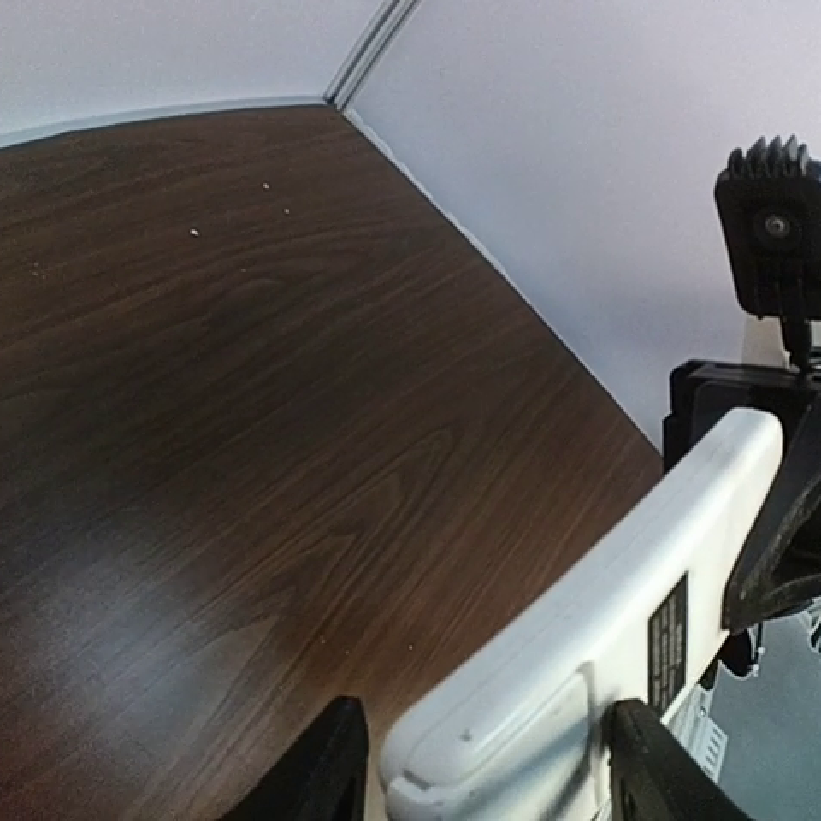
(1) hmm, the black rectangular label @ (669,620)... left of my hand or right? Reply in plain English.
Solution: For alignment with the black rectangular label @ (669,620), the direction of travel is right.
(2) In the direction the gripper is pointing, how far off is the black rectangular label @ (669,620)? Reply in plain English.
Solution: The remaining forward travel before the fingers are even with the black rectangular label @ (669,620) is 15 millimeters.
